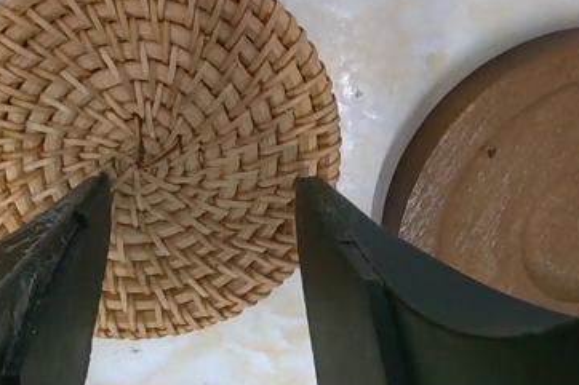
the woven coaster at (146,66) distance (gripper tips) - 1.2 inches
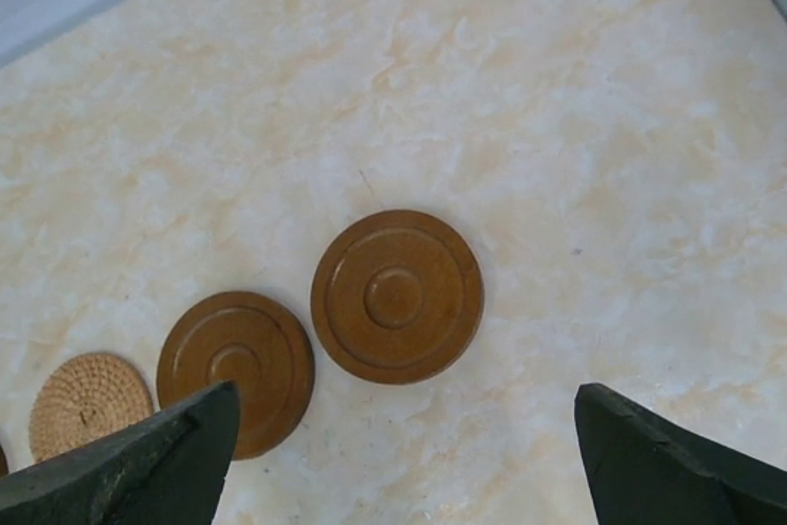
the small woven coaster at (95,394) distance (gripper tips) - 13.0 inches
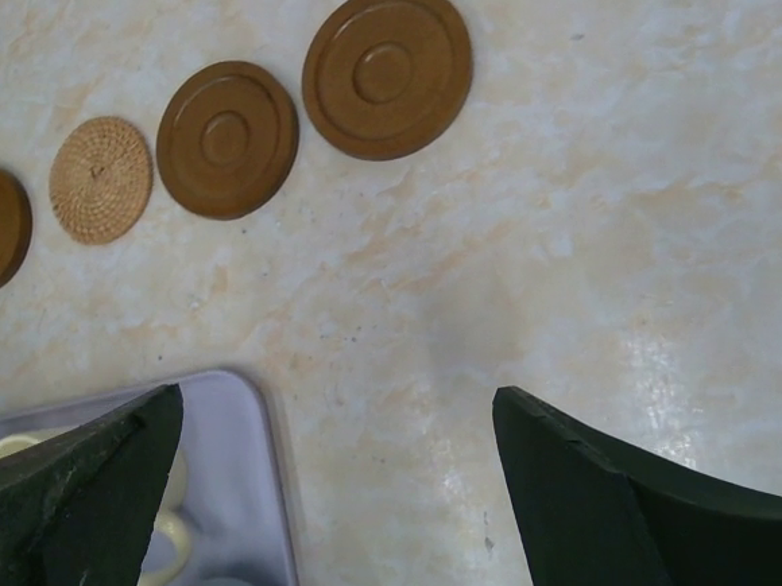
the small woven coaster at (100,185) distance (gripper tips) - 13.2 inches
